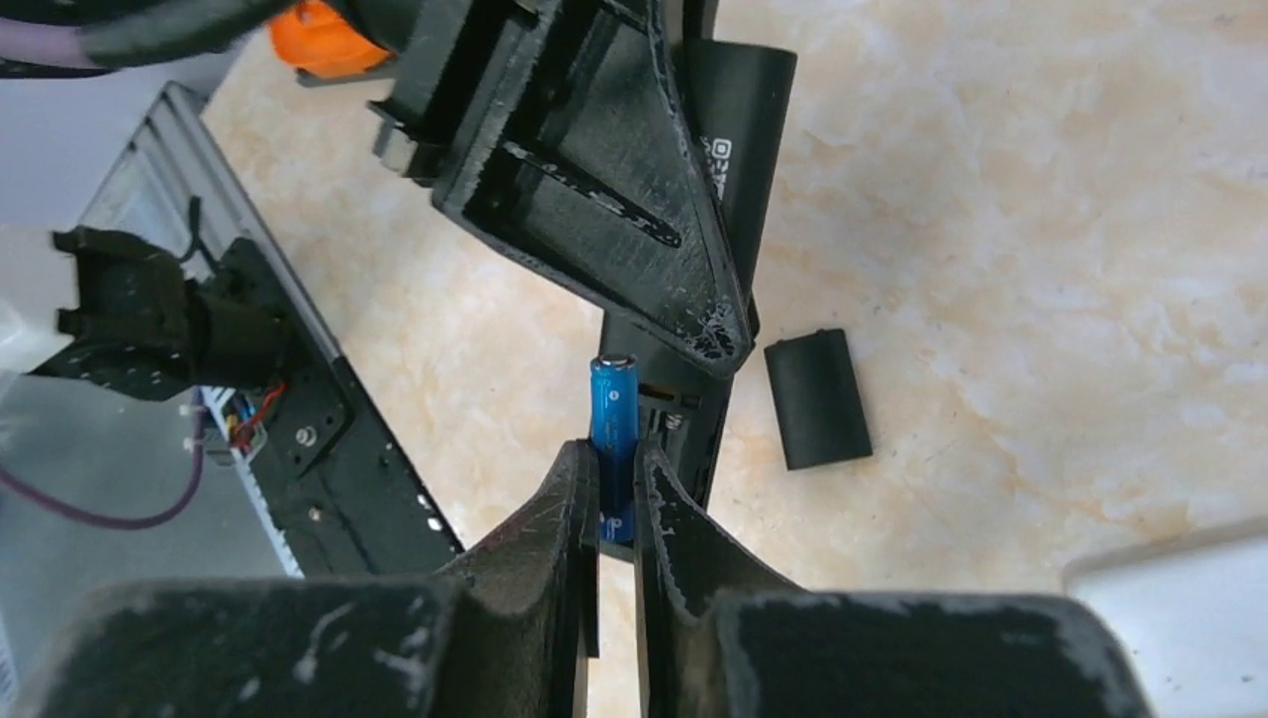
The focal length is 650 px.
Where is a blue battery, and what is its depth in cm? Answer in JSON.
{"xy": [613, 373], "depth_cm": 13.6}
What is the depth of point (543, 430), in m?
0.377
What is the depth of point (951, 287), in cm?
29.1
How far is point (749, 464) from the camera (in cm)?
32.2
